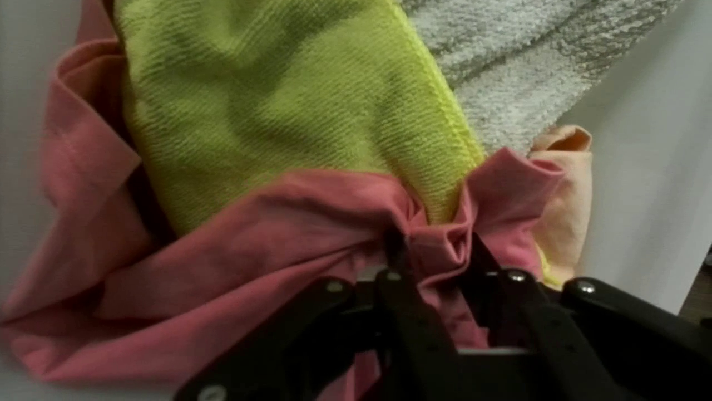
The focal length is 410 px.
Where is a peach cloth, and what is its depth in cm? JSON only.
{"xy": [562, 145], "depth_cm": 17.8}
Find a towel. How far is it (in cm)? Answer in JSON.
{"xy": [525, 53], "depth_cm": 16.1}
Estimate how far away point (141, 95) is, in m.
0.135
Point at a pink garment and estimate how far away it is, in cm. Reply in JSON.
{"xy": [127, 311], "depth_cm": 15.7}
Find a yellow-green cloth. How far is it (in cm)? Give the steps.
Location: (278, 85)
Edges: (125, 118), (455, 102)
Size in the image = √((455 - 125)² + (118 - 102)²) = 330 px
Real size ≈ 11.4 cm
Distance from the camera = focal length × real size / size in the image = 410 × 11.4 / 330 = 14.2 cm
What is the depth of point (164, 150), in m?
0.143
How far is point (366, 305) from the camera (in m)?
0.120
